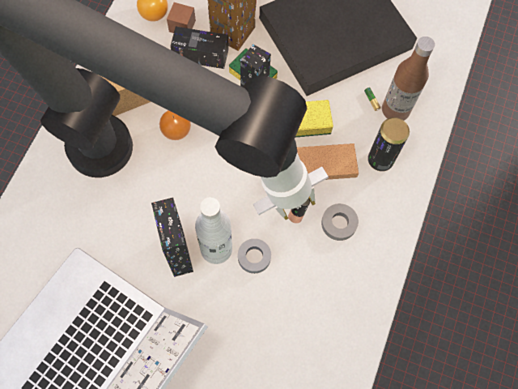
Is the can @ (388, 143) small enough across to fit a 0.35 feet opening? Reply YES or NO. YES
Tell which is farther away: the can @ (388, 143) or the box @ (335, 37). The box
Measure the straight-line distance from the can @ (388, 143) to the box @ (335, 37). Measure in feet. Approximately 1.0 feet
